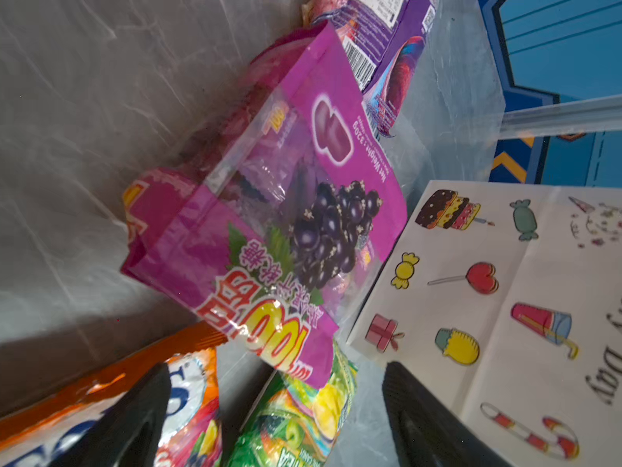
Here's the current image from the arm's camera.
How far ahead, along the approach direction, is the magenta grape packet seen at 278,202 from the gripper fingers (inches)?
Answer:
1.6
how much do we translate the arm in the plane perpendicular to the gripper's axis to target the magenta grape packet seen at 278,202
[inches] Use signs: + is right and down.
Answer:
(0.0, -1.9)
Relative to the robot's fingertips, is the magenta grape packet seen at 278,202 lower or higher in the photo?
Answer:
higher
